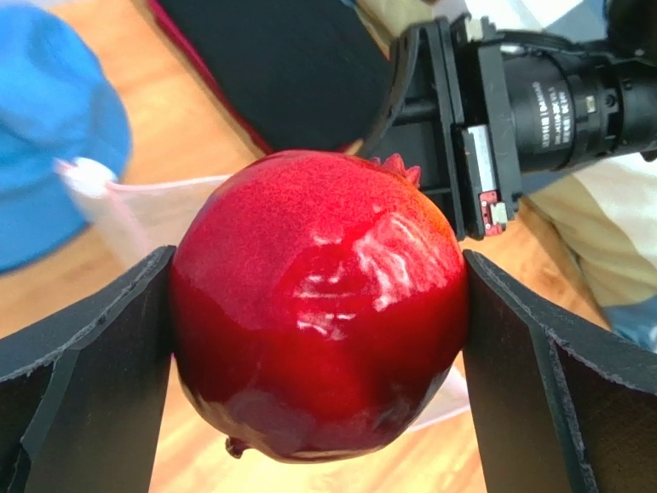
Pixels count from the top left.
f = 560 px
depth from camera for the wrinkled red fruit About 10.9 cm.
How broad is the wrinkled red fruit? Best guess: 6.6 cm.
